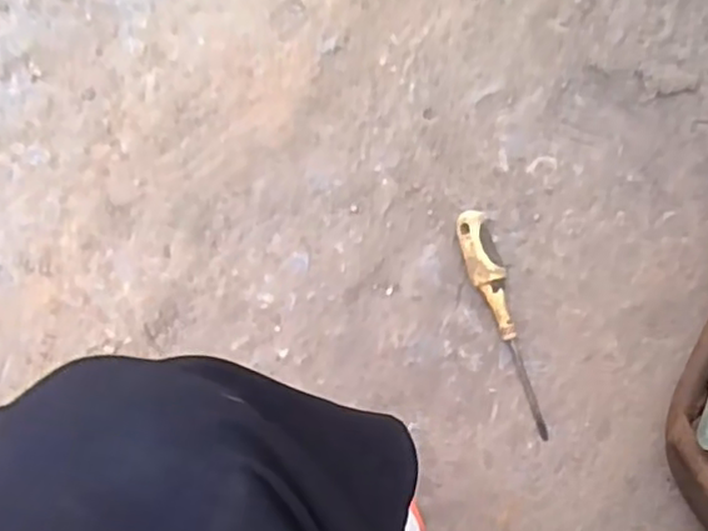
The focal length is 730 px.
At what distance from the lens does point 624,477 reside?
0.62 metres

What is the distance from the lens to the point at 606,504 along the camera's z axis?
0.62 m

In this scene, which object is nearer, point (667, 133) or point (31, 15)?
point (667, 133)

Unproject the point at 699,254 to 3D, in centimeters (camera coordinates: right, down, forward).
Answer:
(32.2, -1.3, 63.8)

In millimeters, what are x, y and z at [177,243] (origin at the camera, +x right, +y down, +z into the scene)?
(-152, -13, 729)

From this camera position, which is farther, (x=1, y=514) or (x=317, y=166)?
(x=317, y=166)

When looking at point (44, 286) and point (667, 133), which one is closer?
point (667, 133)

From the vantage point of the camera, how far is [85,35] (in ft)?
2.53

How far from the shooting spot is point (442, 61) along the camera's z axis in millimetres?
718

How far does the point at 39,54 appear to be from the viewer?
77.9 cm

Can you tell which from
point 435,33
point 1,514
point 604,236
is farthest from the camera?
point 435,33

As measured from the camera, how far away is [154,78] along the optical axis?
2.469 feet

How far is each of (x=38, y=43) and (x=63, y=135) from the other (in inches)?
3.43

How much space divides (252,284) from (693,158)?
0.43 metres

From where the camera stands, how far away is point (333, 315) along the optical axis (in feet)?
2.28

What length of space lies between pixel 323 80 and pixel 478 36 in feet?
0.49

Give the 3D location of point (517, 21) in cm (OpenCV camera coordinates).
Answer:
(15.7, -22.1, 70.5)

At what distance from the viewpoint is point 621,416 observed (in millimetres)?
628

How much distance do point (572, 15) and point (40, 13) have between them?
0.48 meters

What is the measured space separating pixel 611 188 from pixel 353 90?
25.4 cm

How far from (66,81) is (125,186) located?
108mm

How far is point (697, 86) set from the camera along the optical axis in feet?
2.17

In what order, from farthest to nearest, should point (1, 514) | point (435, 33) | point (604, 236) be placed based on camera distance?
point (435, 33), point (604, 236), point (1, 514)
